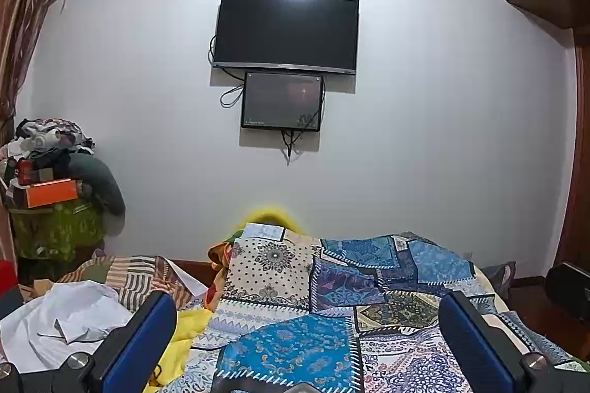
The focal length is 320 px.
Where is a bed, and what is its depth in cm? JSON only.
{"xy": [410, 387], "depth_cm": 36.5}
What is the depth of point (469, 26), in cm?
152.6
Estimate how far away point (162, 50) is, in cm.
145.6
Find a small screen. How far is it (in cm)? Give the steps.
Pixel: (281, 101)
Edges: (243, 98), (321, 103)
Size in the image = sqrt((321 - 243)**2 + (103 - 98)**2) = 78 px
True size ~ 38.5 cm
Distance from the camera = focal length * true size / size in the image = 320 * 38.5 / 78 = 157.9 cm
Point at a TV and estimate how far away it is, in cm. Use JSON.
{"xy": [285, 31], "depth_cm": 142.4}
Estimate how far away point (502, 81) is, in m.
1.607
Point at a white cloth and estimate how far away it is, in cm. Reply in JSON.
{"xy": [64, 326], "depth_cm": 56.3}
